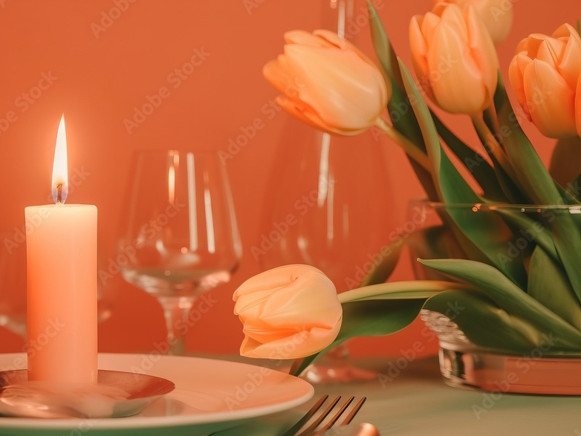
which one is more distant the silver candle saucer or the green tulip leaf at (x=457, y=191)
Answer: the green tulip leaf
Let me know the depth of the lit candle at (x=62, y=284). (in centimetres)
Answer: approx. 69.9 cm
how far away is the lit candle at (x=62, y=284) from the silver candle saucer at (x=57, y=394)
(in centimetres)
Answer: approx. 8.5 cm
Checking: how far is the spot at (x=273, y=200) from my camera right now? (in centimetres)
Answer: approx. 103.6 cm
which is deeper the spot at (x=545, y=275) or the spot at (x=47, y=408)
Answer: the spot at (x=545, y=275)
